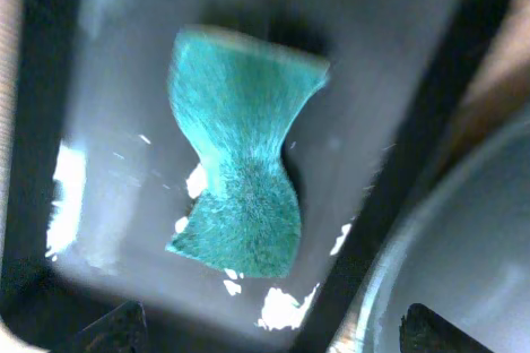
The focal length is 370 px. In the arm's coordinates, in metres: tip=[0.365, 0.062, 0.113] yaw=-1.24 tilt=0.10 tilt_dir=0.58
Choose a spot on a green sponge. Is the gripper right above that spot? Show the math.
Green sponge: pixel (243, 169)
Where the gripper would land: (277, 190)
Error right in the picture ≈ -0.017 m
Error up in the picture ≈ 0.011 m
Picture right, in the arm's axes = (cos(yaw), sin(yaw)) = (cos(-1.24), sin(-1.24)) = (0.325, -0.946)
Picture up, in the arm's axes = (-sin(yaw), cos(yaw)) = (0.946, 0.325)
Move = error right · picture right + error up · picture up = -0.017 · (0.325, -0.946) + 0.011 · (0.946, 0.325) = (0.005, 0.020) m
Goal = tip + move = (0.365, 0.062) + (0.005, 0.020) = (0.370, 0.082) m
Length of the move = √(0.005² + 0.020²) = 0.021 m
Lined up (within 0.02 m)? 0.021 ≥ 0.02, so no
